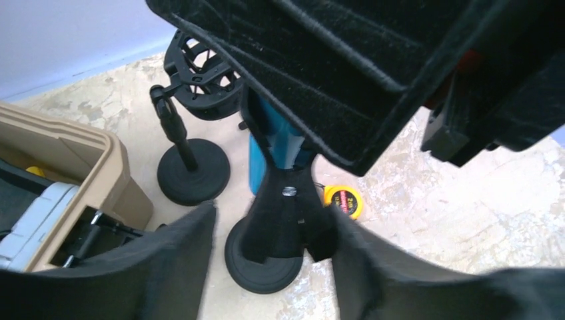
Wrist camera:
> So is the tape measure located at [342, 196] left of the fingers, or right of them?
Right
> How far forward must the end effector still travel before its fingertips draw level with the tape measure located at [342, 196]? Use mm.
Around 166 millimetres
